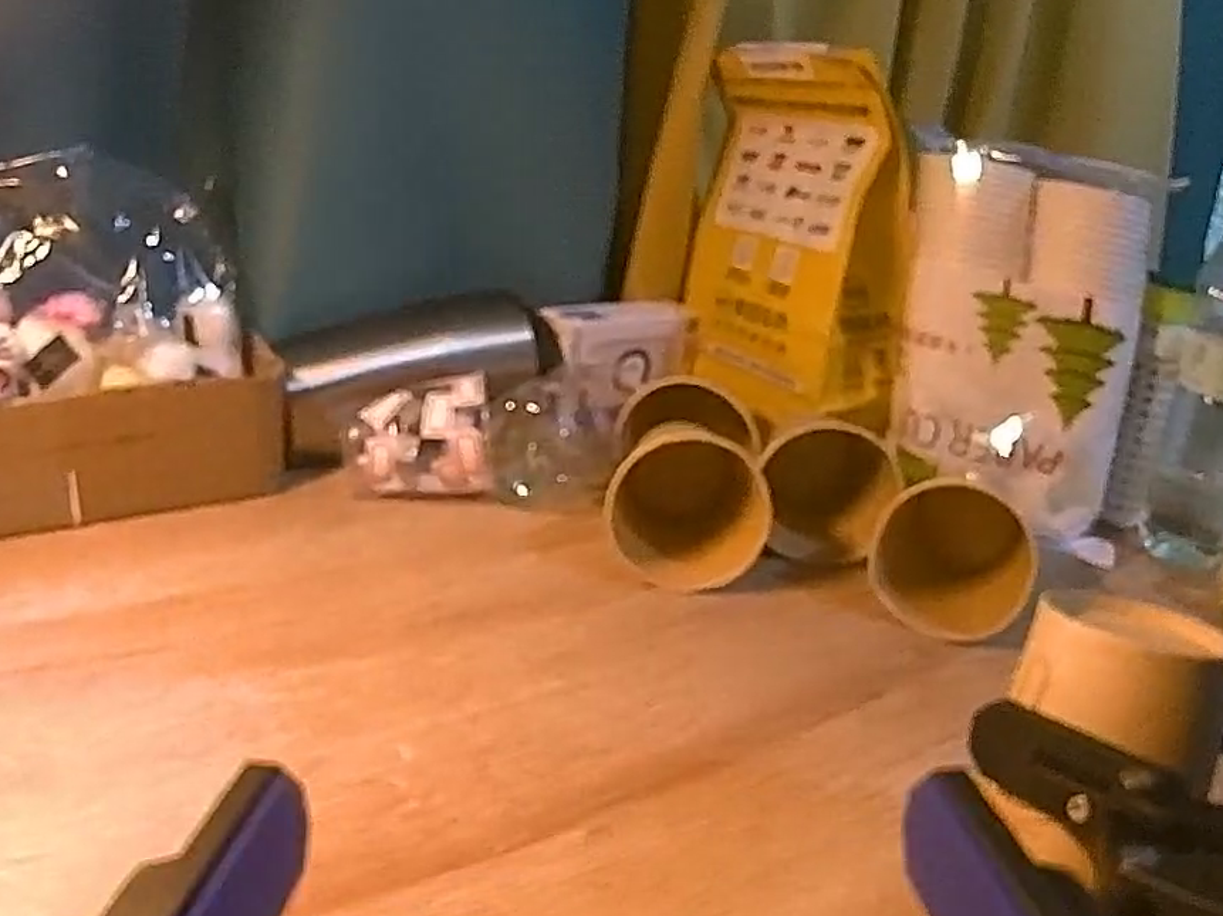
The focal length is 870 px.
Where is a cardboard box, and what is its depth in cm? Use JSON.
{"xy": [40, 463], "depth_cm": 34.4}
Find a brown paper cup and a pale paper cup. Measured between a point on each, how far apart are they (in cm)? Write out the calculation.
Brown paper cup: pixel (688, 509), depth ≈ 40.8 cm
Pale paper cup: pixel (672, 399), depth ≈ 44.4 cm
Gap across the image ≈ 5.9 cm
Depth gap = 44.4 - 40.8 = 3.6 cm
Distance = √(gap across the image² + depth gap²) = √(5.9² + 3.6²) = 6.9 cm
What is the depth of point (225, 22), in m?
0.395
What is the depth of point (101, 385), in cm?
36.3
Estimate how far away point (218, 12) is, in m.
0.394
